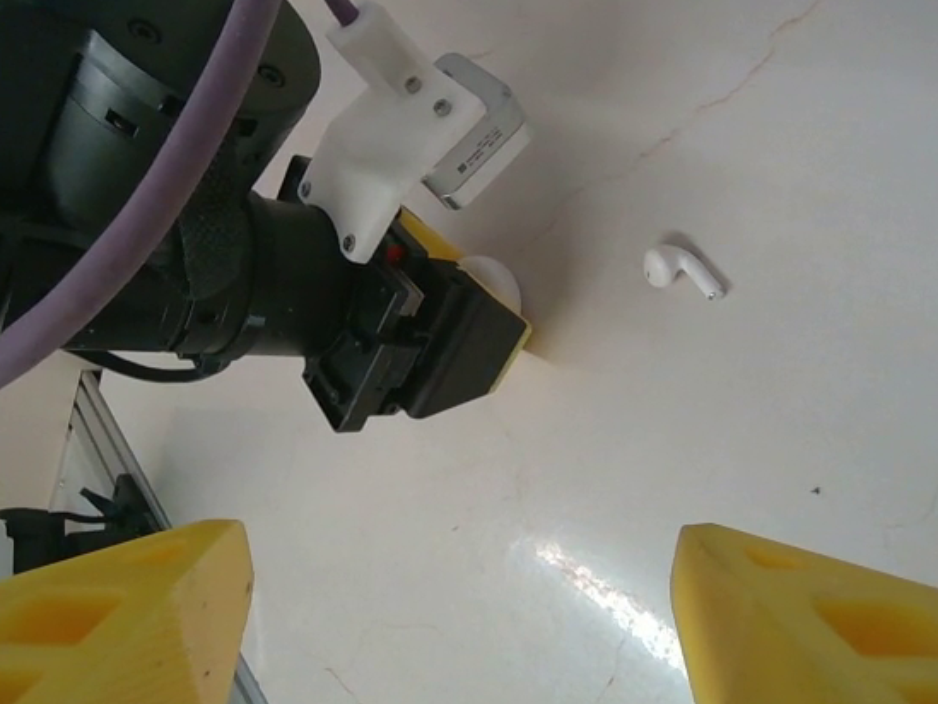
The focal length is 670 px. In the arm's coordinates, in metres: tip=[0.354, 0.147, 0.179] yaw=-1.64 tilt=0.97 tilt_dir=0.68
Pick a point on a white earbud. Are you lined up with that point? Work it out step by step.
White earbud: at (663, 262)
Where the gripper would land, going straight down: (836, 491)
Offset right in the picture ≈ -0.049 m
Offset up in the picture ≈ 0.081 m
Picture right, in the arm's axes = (cos(yaw), sin(yaw)) = (cos(-1.64), sin(-1.64)) = (-0.069, -0.998)
Picture up, in the arm's axes = (-sin(yaw), cos(yaw)) = (0.998, -0.069)
Move = offset right * picture right + offset up * picture up = -0.049 * (-0.069, -0.998) + 0.081 * (0.998, -0.069) = (0.084, 0.043) m
New position = tip + move = (0.354, 0.147) + (0.084, 0.043) = (0.438, 0.190) m
Distance to move = sqrt(0.084^2 + 0.043^2) = 0.094 m
Lined up (within 0.02 m)? 0.094 >= 0.02, so no
